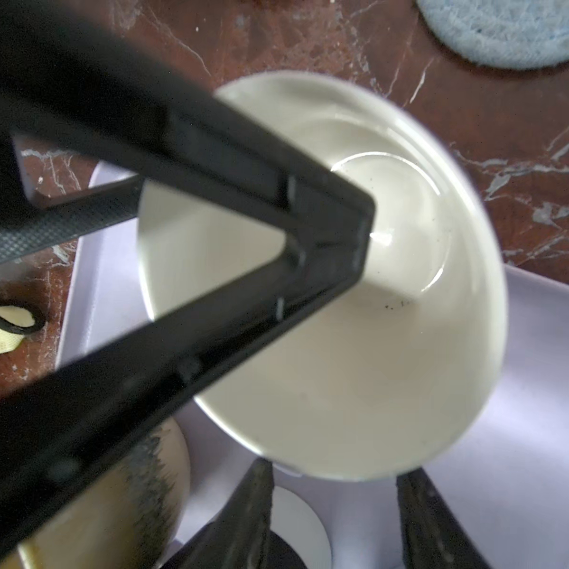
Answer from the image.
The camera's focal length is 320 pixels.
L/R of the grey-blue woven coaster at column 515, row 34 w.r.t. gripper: right
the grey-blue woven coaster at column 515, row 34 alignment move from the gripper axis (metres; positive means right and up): [0.079, 0.115]
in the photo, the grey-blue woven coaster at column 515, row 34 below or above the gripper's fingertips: above
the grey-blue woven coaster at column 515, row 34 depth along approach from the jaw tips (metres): 0.102
